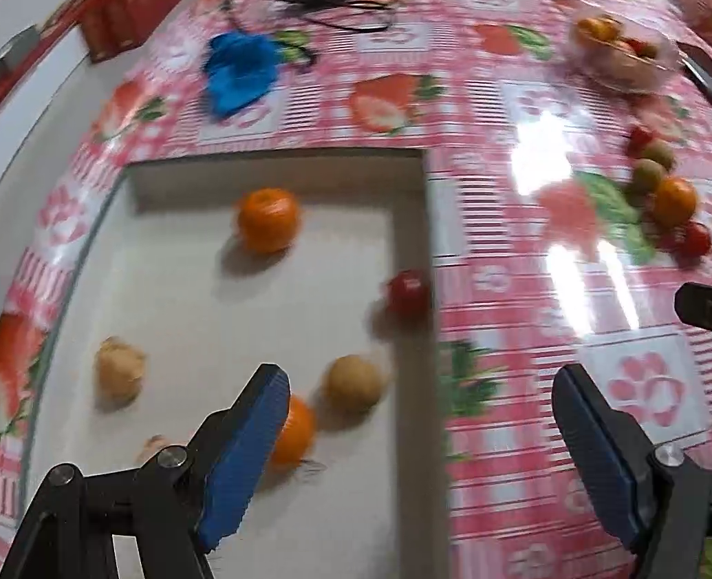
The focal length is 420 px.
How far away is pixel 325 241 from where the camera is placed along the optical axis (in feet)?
0.79

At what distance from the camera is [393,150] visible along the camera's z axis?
0.763ft

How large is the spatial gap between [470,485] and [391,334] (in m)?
0.08

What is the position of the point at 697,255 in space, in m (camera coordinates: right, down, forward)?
(0.216, -0.019, 0.204)

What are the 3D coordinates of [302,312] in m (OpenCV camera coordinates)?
(-0.028, 0.012, 0.219)

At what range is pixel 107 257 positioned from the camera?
23.9 centimetres

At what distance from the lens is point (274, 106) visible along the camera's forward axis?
0.32m

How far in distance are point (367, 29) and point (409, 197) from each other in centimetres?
24.4

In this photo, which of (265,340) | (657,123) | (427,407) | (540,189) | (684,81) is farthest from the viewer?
(684,81)

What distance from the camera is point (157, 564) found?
53 mm

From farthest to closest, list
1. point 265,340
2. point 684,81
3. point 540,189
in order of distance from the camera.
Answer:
point 684,81 → point 540,189 → point 265,340

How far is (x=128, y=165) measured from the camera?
0.813ft

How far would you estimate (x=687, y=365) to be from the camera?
0.18 metres

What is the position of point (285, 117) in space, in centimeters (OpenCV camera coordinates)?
(-5.9, -13.3, 30.9)

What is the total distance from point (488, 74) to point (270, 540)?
37.0cm

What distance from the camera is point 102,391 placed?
0.20 meters

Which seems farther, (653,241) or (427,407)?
(653,241)

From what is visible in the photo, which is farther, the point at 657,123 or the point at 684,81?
the point at 684,81

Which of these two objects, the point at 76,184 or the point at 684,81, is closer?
the point at 76,184

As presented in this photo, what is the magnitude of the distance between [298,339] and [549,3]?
1.699 feet

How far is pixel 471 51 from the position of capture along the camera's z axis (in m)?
0.34

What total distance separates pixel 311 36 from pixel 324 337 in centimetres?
33.4
